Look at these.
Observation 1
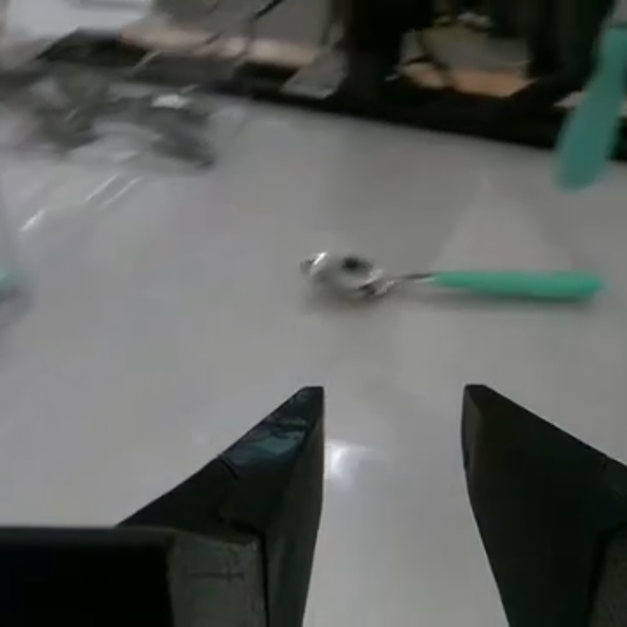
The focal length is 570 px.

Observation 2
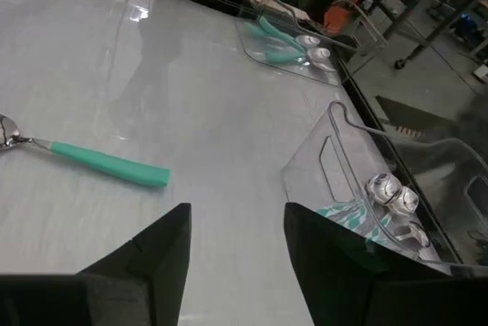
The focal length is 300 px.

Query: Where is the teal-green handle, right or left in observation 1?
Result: right
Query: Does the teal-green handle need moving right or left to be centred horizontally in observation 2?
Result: right
